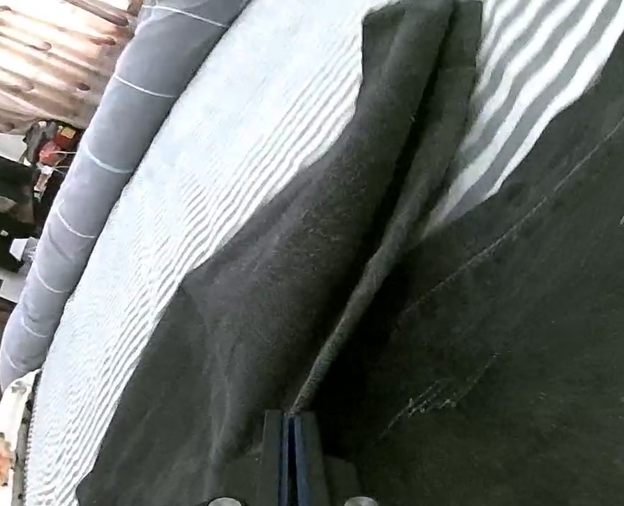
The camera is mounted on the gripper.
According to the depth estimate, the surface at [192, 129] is 60 cm from the camera.
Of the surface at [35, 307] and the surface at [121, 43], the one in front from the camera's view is the surface at [35, 307].
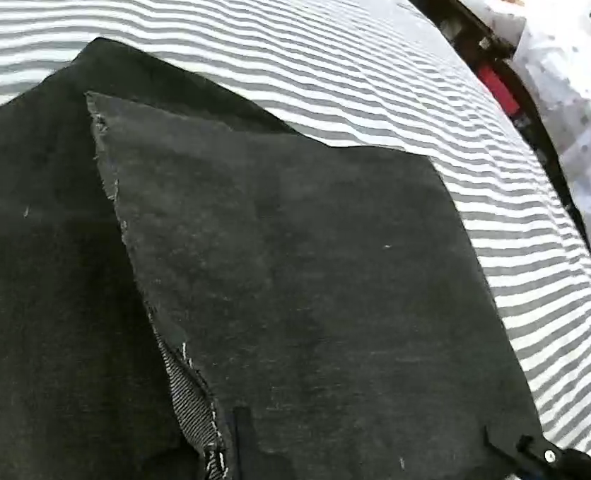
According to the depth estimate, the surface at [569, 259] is 48 cm from the camera.
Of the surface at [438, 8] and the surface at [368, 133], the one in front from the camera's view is the surface at [368, 133].
